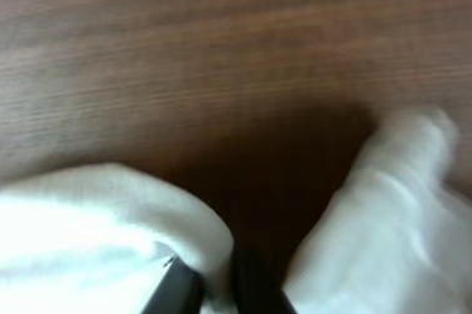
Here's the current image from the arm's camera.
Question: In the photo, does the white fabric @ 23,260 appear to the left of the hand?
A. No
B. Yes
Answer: B

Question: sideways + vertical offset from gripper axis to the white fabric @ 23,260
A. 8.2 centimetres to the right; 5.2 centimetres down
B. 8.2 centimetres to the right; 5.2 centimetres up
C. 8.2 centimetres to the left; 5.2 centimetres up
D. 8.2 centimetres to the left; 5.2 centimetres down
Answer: D

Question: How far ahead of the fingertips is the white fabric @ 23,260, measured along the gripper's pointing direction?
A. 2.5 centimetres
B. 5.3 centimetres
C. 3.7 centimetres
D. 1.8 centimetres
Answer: B

